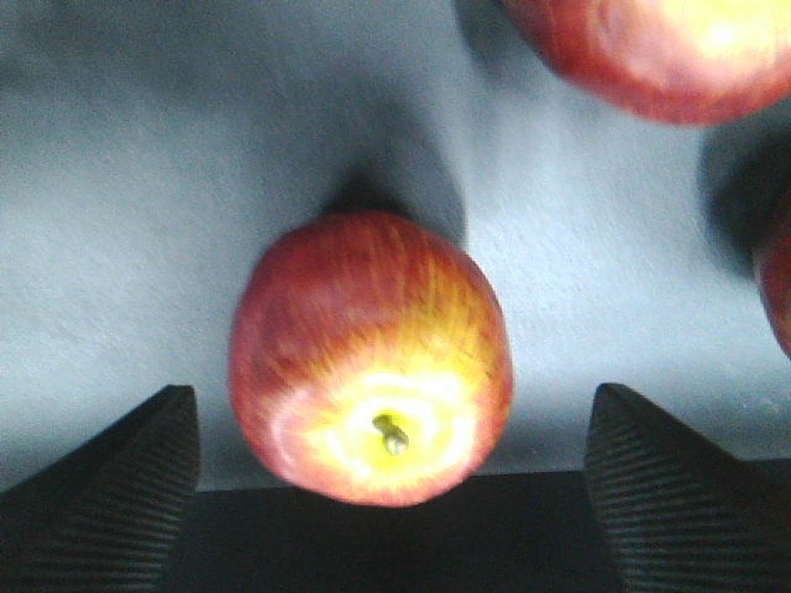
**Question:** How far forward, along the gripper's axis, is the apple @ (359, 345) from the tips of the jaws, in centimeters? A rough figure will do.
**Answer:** 2

